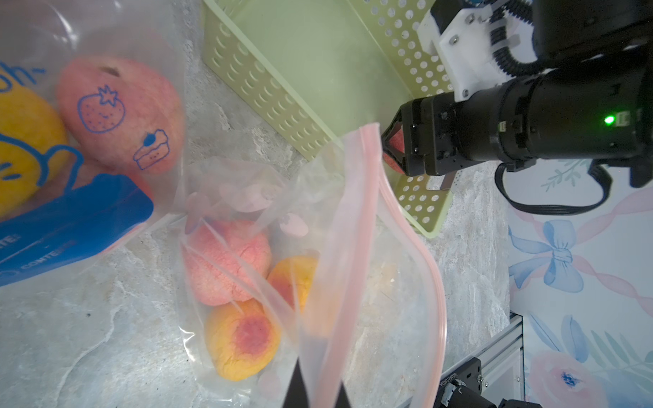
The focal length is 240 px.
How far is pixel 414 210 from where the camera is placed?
31.2 cm

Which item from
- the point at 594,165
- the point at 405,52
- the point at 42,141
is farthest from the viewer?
the point at 405,52

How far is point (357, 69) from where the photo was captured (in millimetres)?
315

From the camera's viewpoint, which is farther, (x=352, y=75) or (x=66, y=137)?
(x=352, y=75)

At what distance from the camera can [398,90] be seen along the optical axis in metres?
0.35

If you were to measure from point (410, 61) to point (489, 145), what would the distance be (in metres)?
0.20

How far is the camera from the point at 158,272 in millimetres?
198

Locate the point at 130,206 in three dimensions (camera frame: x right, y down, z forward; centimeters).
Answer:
(-11.7, 0.1, 13.8)

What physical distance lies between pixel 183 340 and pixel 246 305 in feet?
0.27

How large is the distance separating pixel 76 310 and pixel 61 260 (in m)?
0.07

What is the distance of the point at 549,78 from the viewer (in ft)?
0.54

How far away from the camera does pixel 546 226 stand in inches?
21.10

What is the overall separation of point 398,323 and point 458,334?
16.5cm

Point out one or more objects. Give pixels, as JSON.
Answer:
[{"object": "zip-top bag", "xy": [349, 252]}]

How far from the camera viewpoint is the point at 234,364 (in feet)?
0.58

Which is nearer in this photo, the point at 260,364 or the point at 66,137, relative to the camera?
the point at 66,137

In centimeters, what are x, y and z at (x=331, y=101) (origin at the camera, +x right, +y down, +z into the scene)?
(0.6, -11.6, 29.3)

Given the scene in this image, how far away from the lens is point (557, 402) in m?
0.54
